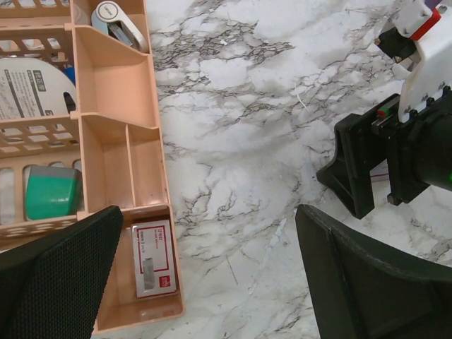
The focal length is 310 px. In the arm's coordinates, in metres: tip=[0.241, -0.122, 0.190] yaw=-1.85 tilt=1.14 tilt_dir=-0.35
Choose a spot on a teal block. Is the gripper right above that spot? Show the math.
Teal block: at (54, 187)
Where the gripper would land: (189, 235)
Offset right in the image: about -0.126 m
Offset up in the image: about 0.041 m
Image right, in the arm's axes = (cos(yaw), sin(yaw)) = (cos(-1.85), sin(-1.85)) = (-0.276, -0.961)
Image up, in the arm's axes = (-sin(yaw), cos(yaw)) = (0.961, -0.276)
Move = offset right * image right + offset up * image up = -0.126 * (-0.276, -0.961) + 0.041 * (0.961, -0.276) = (0.074, 0.110) m
New position = tip + move = (0.241, -0.122) + (0.074, 0.110) = (0.315, -0.012) m
Distance to move = sqrt(0.074^2 + 0.110^2) = 0.133 m
Lined up (within 0.02 m)? 0.133 >= 0.02, so no
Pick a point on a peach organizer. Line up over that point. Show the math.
Peach organizer: at (106, 135)
Where the gripper would land: (189, 235)
Offset right in the image: about -0.080 m
Offset up in the image: about 0.088 m
Image right, in the arm's axes = (cos(yaw), sin(yaw)) = (cos(-1.85), sin(-1.85)) = (-0.276, -0.961)
Image up, in the arm's axes = (-sin(yaw), cos(yaw)) = (0.961, -0.276)
Move = offset right * image right + offset up * image up = -0.080 * (-0.276, -0.961) + 0.088 * (0.961, -0.276) = (0.107, 0.053) m
New position = tip + move = (0.241, -0.122) + (0.107, 0.053) = (0.348, -0.069) m
Distance to move = sqrt(0.107^2 + 0.053^2) = 0.119 m
Lined up before the move (within 0.02 m)? 0.119 >= 0.02, so no
